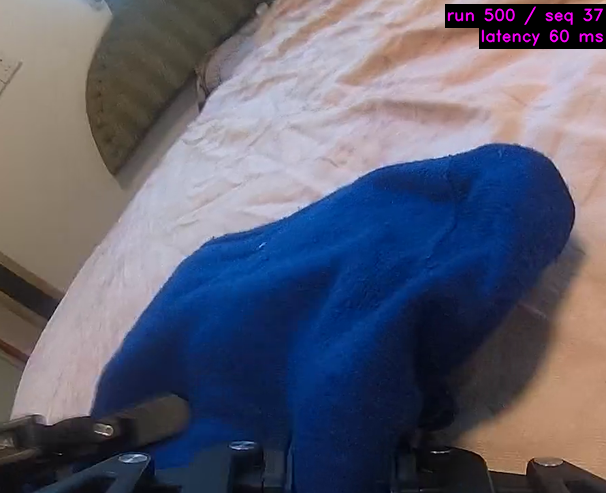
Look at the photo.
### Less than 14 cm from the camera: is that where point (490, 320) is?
yes

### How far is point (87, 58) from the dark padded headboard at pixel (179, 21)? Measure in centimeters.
31.4

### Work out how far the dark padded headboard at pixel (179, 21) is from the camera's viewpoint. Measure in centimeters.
147.6

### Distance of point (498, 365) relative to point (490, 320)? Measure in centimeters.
4.1

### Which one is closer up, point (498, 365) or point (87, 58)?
point (498, 365)

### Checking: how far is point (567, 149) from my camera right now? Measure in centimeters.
16.4

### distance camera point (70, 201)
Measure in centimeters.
156.5

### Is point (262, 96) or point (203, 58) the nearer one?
point (262, 96)

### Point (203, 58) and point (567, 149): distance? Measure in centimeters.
154.0

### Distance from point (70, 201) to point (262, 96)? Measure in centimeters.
125.2

